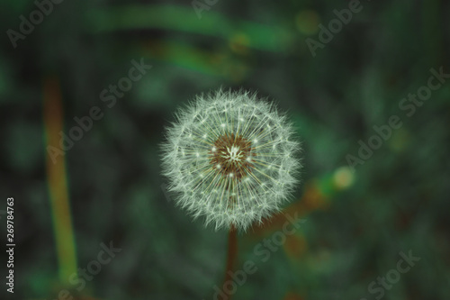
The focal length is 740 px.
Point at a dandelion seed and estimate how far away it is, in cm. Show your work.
Position in the image: (230, 159)
Endpoints: (185, 108), (275, 211)
Span in the image = √((275 − 185)² + (211 − 108)²) = 137 px
Actual span ≈ 4.5 cm
Distance = focal length × actual span ÷ span in the image = 740 × 4.5 ÷ 137 = 24.3 cm
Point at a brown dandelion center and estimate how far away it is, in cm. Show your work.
Position in the image: (232, 156)
Endpoints: (219, 138), (246, 174)
Span in the image = √((246 − 219)² + (174 − 138)²) = 45 px
Actual span ≈ 1.4 cm
Distance = focal length × actual span ÷ span in the image = 740 × 1.4 ÷ 45 = 23.0 cm
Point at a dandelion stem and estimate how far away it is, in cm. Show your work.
Position in the image: (230, 255)
Endpoints: (228, 299), (233, 225)
Span in the image = √((233 − 228)² + (299 − 225)²) = 74 px
Actual span ≈ 2.4 cm
Distance = focal length × actual span ÷ span in the image = 740 × 2.4 ÷ 74 = 24.0 cm
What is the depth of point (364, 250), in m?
0.32
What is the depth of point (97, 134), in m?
0.34
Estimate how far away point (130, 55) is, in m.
0.34
